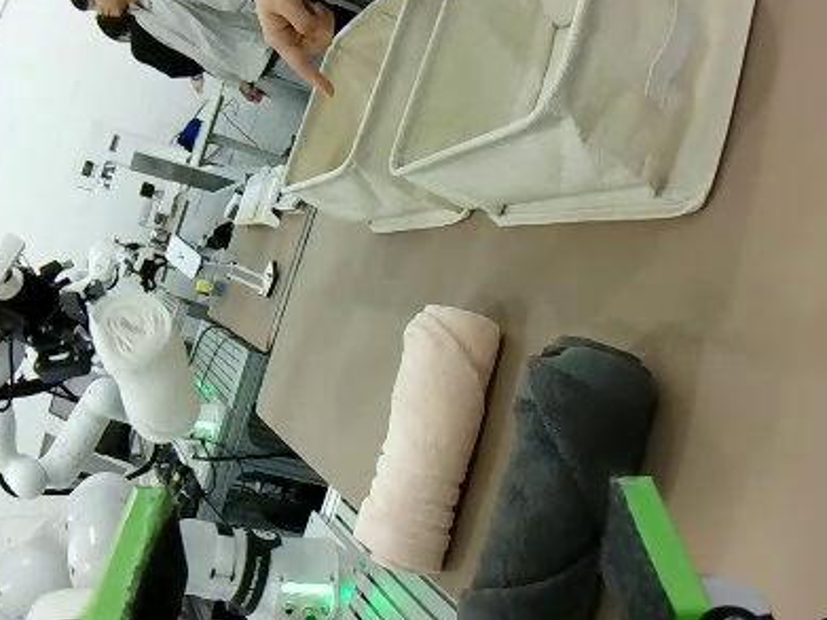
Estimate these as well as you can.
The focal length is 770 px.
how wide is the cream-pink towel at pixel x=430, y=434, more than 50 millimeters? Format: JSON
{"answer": true}
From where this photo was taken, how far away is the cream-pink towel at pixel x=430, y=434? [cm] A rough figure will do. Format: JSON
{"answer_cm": 59}
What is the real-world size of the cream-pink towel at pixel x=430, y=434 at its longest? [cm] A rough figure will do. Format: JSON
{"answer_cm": 21}
